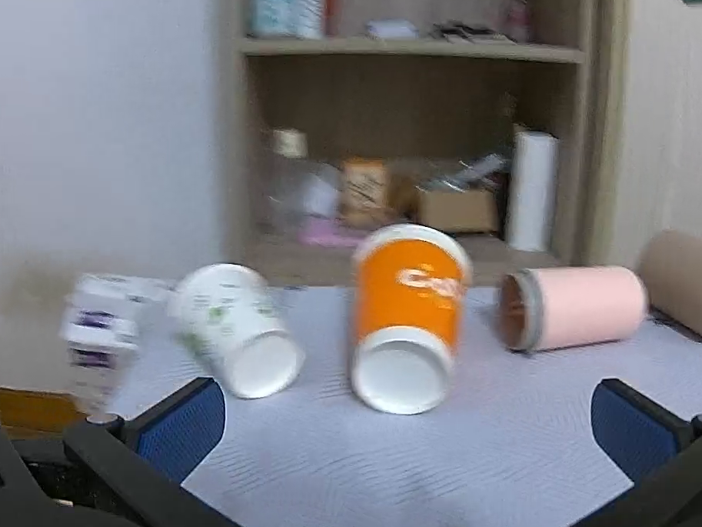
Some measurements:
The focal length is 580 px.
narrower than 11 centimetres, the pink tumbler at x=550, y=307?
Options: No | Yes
Yes
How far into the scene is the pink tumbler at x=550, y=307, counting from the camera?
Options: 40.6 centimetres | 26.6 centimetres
40.6 centimetres
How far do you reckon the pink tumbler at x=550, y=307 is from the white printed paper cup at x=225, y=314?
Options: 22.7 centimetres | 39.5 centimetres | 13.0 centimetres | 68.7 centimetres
22.7 centimetres
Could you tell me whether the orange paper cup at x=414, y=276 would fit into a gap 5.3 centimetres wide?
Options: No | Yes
No
